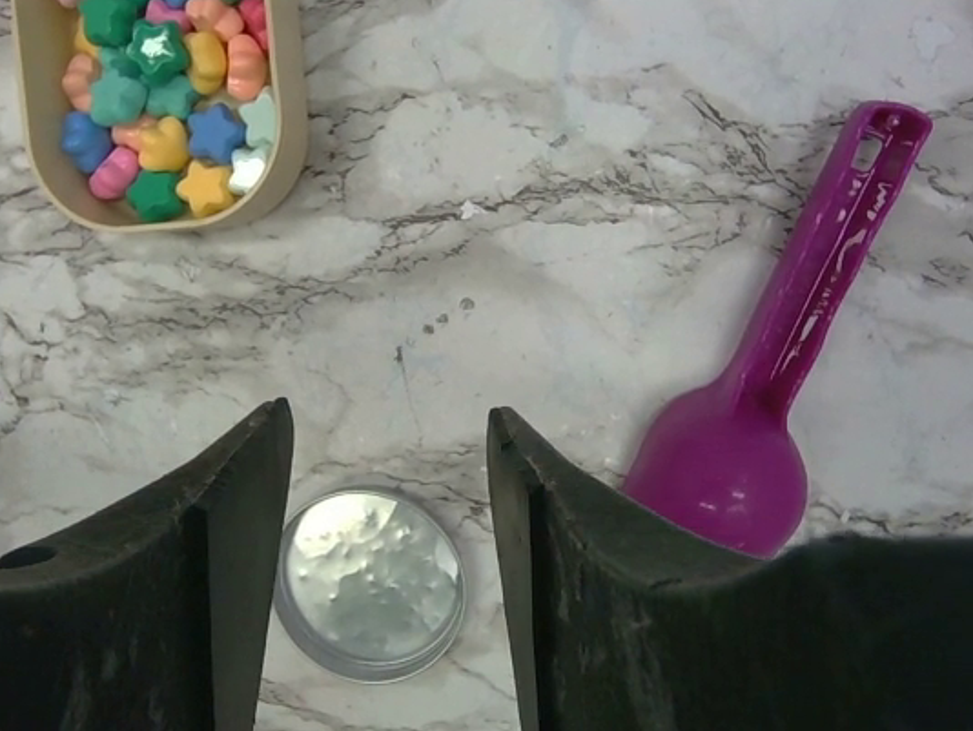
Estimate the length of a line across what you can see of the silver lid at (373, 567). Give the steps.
True size ≈ 8.7 cm
Edges: (361, 680), (382, 489)
Apparent size = √((382 - 361)² + (680 - 489)²) = 192 px
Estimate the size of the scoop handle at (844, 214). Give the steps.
True size ≈ 11.0 cm
Edges: (749, 402), (900, 104)
Apparent size = √((900 - 749)² + (402 - 104)²) = 334 px
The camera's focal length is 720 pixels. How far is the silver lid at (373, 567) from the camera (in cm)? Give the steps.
Depth = focal length · true size / apparent size = 720 · 8.7 / 192 = 32.6 cm
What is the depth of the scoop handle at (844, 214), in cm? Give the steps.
Depth = focal length · true size / apparent size = 720 · 11.0 / 334 = 23.7 cm
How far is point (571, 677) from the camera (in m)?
0.069
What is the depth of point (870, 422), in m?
0.274
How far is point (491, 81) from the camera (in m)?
0.281
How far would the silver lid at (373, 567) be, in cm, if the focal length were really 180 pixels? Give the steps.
Depth = focal length · true size / apparent size = 180 · 8.7 / 192 = 8.2 cm
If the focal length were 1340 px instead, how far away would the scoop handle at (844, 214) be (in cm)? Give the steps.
Depth = focal length · true size / apparent size = 1340 · 11.0 / 334 = 44.1 cm
